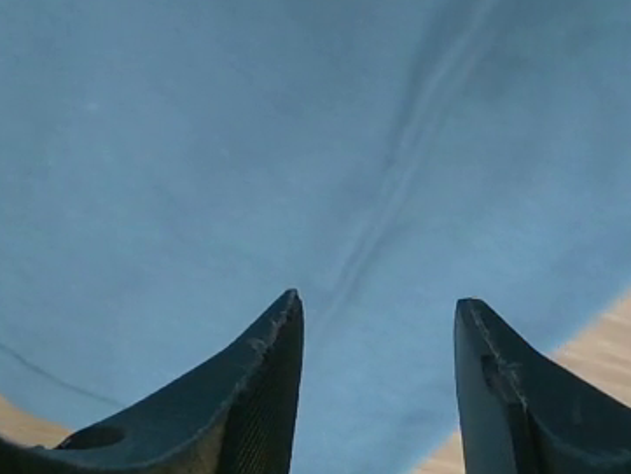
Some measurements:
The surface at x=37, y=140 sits 246 mm from the camera.
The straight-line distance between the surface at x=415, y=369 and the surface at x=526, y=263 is 64 mm.
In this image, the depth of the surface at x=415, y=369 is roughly 267 mm.
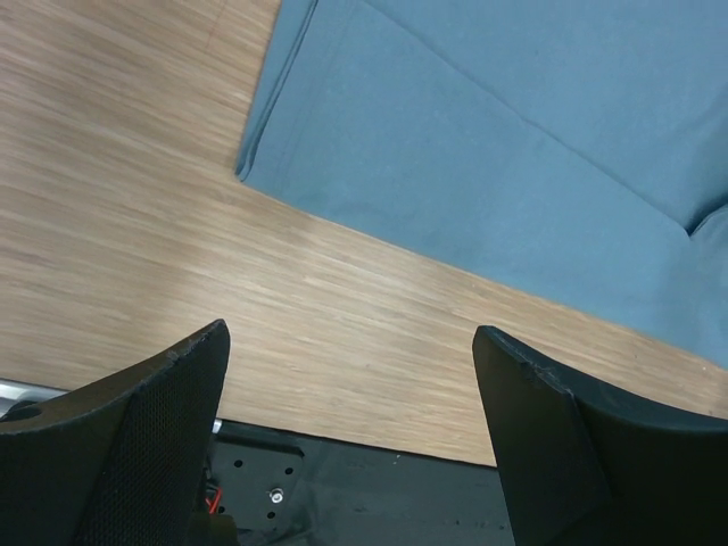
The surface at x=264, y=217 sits 301 mm from the camera.
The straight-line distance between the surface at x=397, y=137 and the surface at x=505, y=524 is 393 mm.
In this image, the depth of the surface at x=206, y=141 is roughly 278 mm.
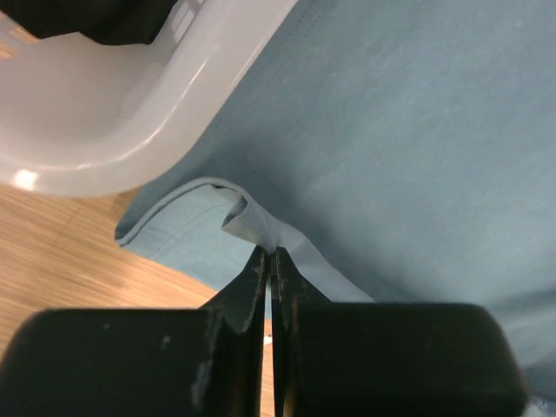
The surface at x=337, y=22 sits 167 mm from the camera.
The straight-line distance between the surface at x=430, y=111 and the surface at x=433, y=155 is 29 mm.
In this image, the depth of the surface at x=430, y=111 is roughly 197 mm.
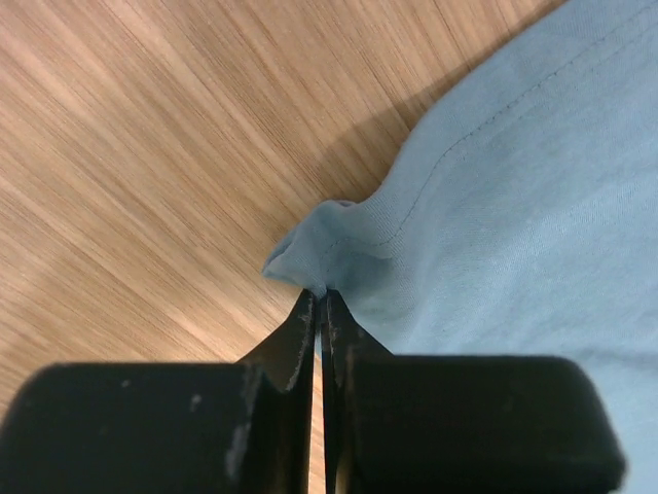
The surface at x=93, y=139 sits 116 mm from the camera.
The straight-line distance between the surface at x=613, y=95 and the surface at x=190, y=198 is 139 mm.
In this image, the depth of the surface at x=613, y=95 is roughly 128 mm.
